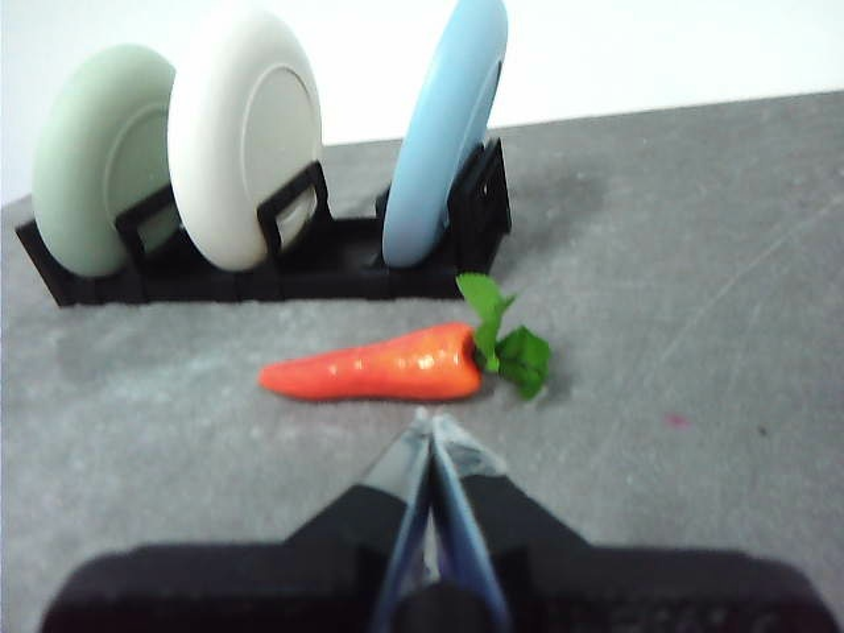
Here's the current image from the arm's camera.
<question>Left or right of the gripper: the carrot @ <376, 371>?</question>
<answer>left</answer>
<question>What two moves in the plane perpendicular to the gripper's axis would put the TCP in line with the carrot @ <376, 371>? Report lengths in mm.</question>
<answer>left by 31 and down by 76</answer>
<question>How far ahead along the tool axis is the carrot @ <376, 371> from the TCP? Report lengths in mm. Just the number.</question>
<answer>181</answer>
